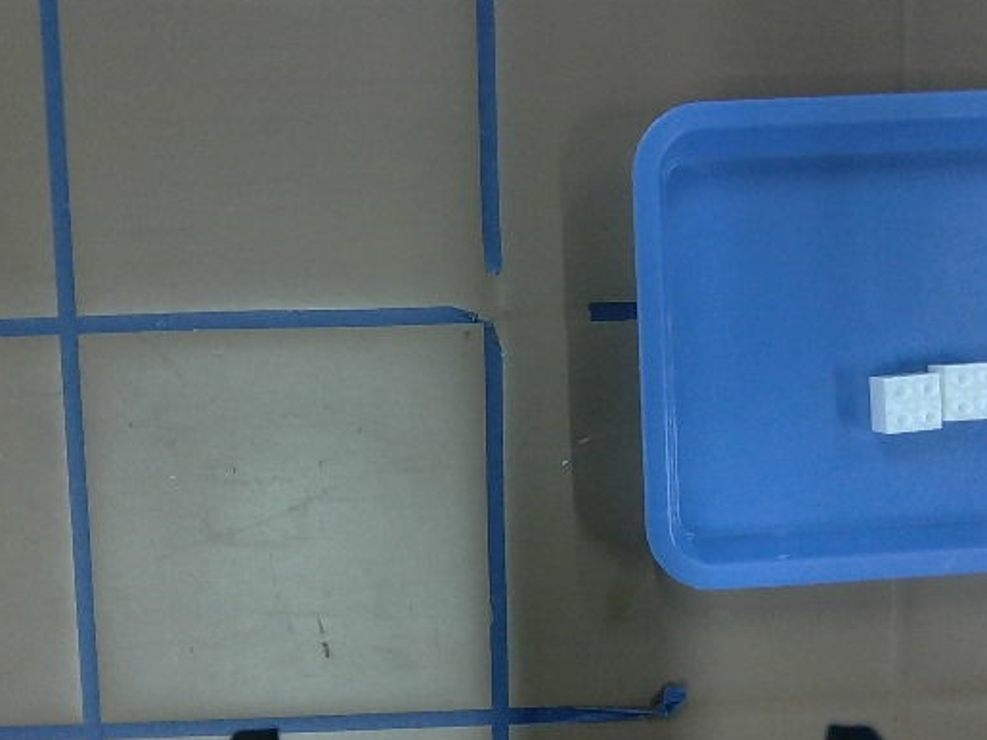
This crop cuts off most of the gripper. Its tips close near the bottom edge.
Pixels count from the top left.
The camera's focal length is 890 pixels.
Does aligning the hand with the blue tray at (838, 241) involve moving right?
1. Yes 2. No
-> 1
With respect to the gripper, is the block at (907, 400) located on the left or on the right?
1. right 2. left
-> 1
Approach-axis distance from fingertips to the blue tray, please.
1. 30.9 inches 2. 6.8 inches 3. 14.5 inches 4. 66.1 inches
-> 3
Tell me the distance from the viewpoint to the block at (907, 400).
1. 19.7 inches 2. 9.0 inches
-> 1
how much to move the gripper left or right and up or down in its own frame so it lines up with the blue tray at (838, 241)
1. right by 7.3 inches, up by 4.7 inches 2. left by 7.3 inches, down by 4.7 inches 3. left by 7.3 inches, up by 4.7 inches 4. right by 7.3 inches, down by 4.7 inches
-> 1
